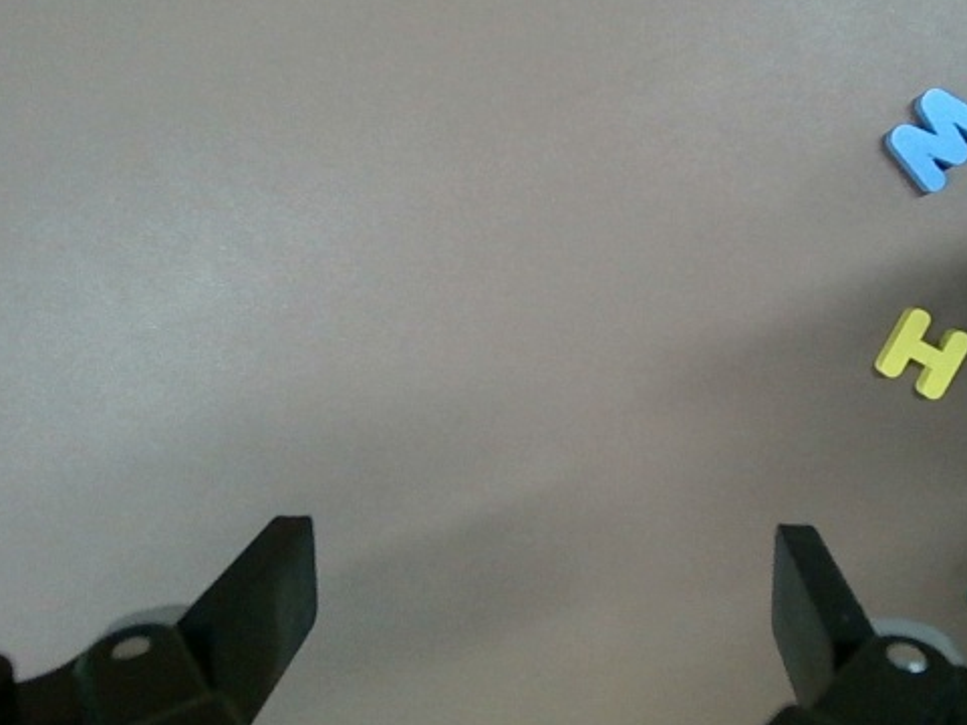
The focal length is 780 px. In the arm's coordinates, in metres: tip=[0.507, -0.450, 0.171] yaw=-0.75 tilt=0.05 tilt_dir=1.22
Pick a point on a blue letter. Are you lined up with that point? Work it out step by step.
Blue letter: at (931, 148)
Where the gripper would land: (580, 391)
Gap right in the image: about 0.149 m
Gap up in the image: about 0.102 m
Image right, in the arm's axes = (cos(yaw), sin(yaw)) = (cos(-0.75), sin(-0.75)) = (0.732, -0.682)
Image up, in the arm's axes = (-sin(yaw), cos(yaw)) = (0.682, 0.732)
Move = gap right * image right + gap up * image up = 0.149 * (0.732, -0.682) + 0.102 * (0.682, 0.732) = (0.179, -0.027) m
Goal = tip + move = (0.507, -0.450) + (0.179, -0.027) = (0.686, -0.477) m
Distance to move = sqrt(0.179^2 + (-0.027)^2) = 0.181 m
Lined up (within 0.02 m)? 0.181 >= 0.02, so no
